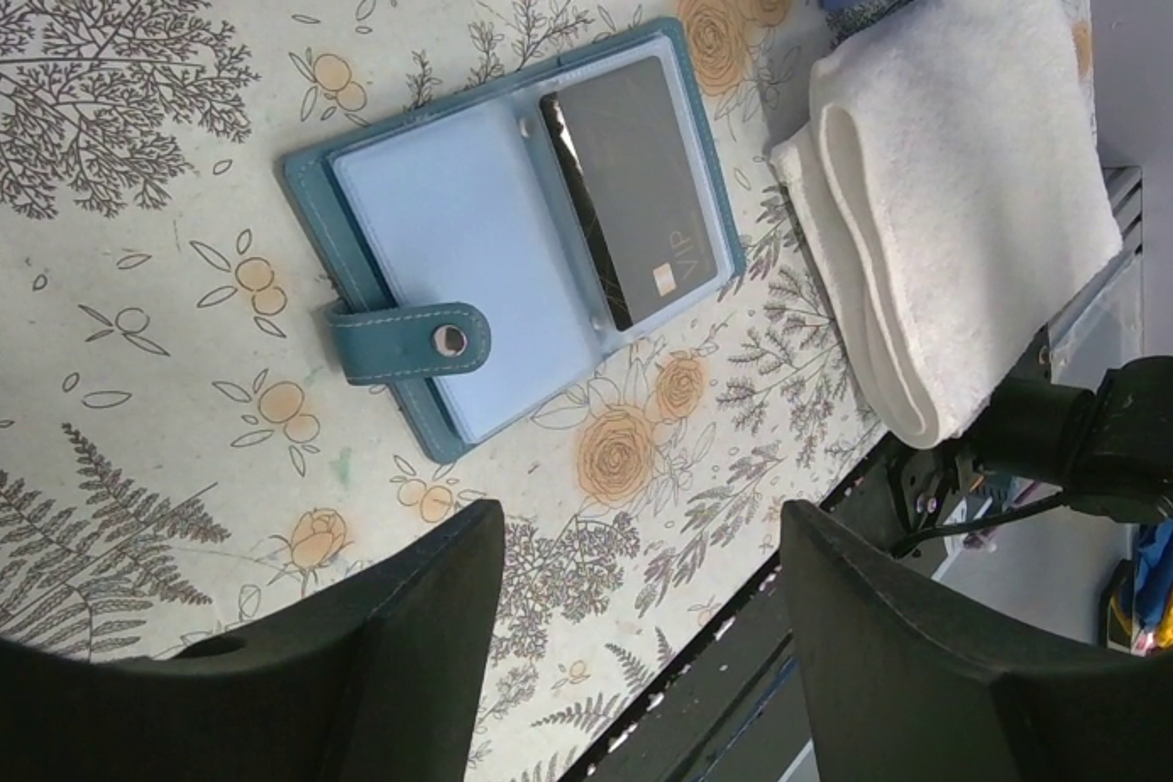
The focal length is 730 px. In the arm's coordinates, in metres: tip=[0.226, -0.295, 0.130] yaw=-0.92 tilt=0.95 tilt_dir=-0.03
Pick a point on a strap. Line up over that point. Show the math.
Strap: at (405, 342)
Going straight down, the gripper lands at: (415, 421)
Error right in the image: about -0.007 m
Error up in the image: about 0.027 m
Image right, in the arm's axes = (cos(yaw), sin(yaw)) = (cos(-0.92), sin(-0.92)) = (0.606, -0.796)
Image up, in the arm's axes = (-sin(yaw), cos(yaw)) = (0.796, 0.606)
Move = error right * image right + error up * image up = -0.007 * (0.606, -0.796) + 0.027 * (0.796, 0.606) = (0.017, 0.022) m
New position = tip + move = (0.226, -0.295) + (0.017, 0.022) = (0.243, -0.273) m
Length of the move = sqrt(0.017^2 + 0.022^2) = 0.028 m
Lined up already (within 0.02 m)? 0.028 >= 0.02, so no
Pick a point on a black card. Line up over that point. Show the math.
Black card: at (608, 117)
Going straight down, the gripper lands at: (415, 421)
Error right in the image: about 0.070 m
Error up in the image: about 0.100 m
Image right, in the arm's axes = (cos(yaw), sin(yaw)) = (cos(-0.92), sin(-0.92)) = (0.606, -0.796)
Image up, in the arm's axes = (-sin(yaw), cos(yaw)) = (0.796, 0.606)
Move = error right * image right + error up * image up = 0.070 * (0.606, -0.796) + 0.100 * (0.796, 0.606) = (0.122, 0.005) m
New position = tip + move = (0.226, -0.295) + (0.122, 0.005) = (0.348, -0.290) m
Length of the move = sqrt(0.122^2 + 0.005^2) = 0.122 m
Lined up already (within 0.02 m)? 0.122 >= 0.02, so no
